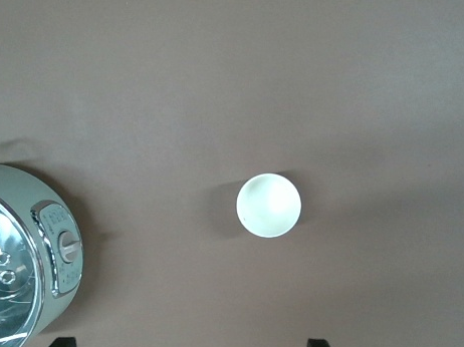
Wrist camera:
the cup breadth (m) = 0.08
